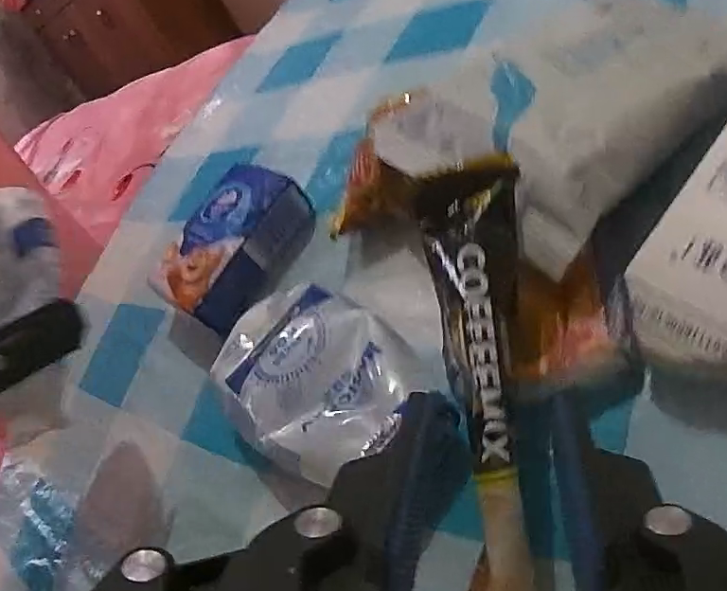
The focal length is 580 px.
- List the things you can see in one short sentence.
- A coffee mix stick, a small blue box, a round item in clear and white wrapping, some packets and a white item with printed markings are on a checkered cloth.
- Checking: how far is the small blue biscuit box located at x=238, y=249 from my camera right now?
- The camera is separated from the small blue biscuit box located at x=238, y=249 by 239 millimeters.
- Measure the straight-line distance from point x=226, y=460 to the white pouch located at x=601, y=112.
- Measured in 3D, the distance from point x=226, y=460 to the white pouch located at x=601, y=112 is 177 millimeters.
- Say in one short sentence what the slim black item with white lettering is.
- It is a stick packet of coffee mix.
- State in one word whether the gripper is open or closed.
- Open
